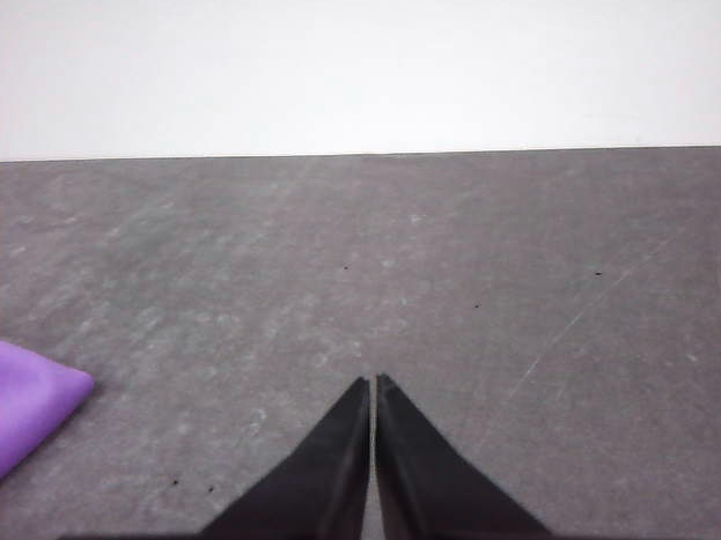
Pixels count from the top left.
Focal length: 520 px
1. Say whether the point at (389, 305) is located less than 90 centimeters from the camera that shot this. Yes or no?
Yes.
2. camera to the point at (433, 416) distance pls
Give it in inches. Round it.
Around 14 inches.
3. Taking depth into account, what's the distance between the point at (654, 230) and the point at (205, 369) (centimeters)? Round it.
Around 43 centimeters.
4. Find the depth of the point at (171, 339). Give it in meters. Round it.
Around 0.44 meters.
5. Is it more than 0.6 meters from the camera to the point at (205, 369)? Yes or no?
No.
